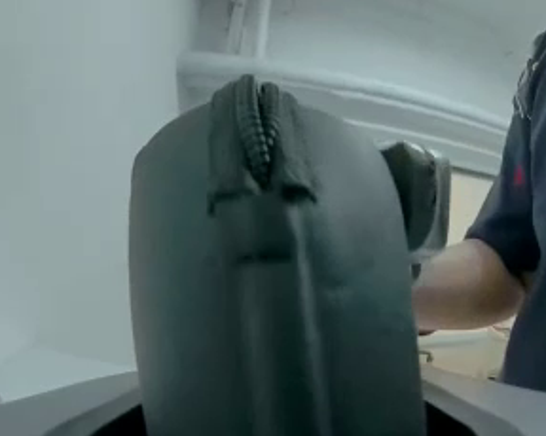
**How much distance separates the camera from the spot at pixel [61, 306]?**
Approximately 0.74 metres

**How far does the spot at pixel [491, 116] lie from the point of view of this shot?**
Approximately 1.98 metres

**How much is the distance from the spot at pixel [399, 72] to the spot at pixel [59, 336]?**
Approximately 2.86 metres

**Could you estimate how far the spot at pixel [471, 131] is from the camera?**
Approximately 2.12 metres

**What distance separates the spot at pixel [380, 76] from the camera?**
Approximately 2.23 metres

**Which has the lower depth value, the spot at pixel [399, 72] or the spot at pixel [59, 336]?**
The spot at pixel [59, 336]

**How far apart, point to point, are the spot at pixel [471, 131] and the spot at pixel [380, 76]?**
Approximately 0.93 metres

